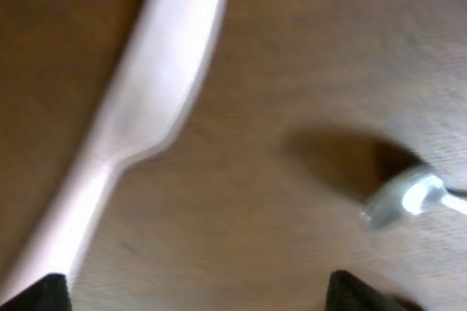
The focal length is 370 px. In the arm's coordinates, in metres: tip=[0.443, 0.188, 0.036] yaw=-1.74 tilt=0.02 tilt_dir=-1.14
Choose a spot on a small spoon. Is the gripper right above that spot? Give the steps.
Small spoon: pixel (414, 194)
Going straight down, the gripper lands at: (196, 196)
Offset right in the picture: about 0.083 m
Offset up in the picture: about 0.001 m
Picture right, in the arm's axes = (cos(yaw), sin(yaw)) = (cos(-1.74), sin(-1.74)) = (-0.168, -0.986)
Picture up, in the arm's axes = (-sin(yaw), cos(yaw)) = (0.986, -0.168)
Move = offset right * picture right + offset up * picture up = 0.083 * (-0.168, -0.986) + 0.001 * (0.986, -0.168) = (-0.013, -0.082) m
Goal = tip + move = (0.443, 0.188) + (-0.013, -0.082) = (0.430, 0.106) m
Length of the move = sqrt((-0.013)^2 + (-0.082)^2) = 0.083 m
Lined up (within 0.02 m)? 0.083 >= 0.02, so no
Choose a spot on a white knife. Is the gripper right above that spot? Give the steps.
White knife: pixel (162, 65)
Going straight down, the gripper lands at: (196, 196)
Offset right in the picture: about -0.011 m
Offset up in the picture: about 0.049 m
Picture right, in the arm's axes = (cos(yaw), sin(yaw)) = (cos(-1.74), sin(-1.74)) = (-0.168, -0.986)
Picture up, in the arm's axes = (-sin(yaw), cos(yaw)) = (0.986, -0.168)
Move = offset right * picture right + offset up * picture up = -0.011 * (-0.168, -0.986) + 0.049 * (0.986, -0.168) = (0.050, 0.003) m
Goal = tip + move = (0.443, 0.188) + (0.050, 0.003) = (0.493, 0.191) m
Length of the move = sqrt(0.050^2 + 0.003^2) = 0.050 m
Lined up (within 0.02 m)? 0.050 >= 0.02, so no
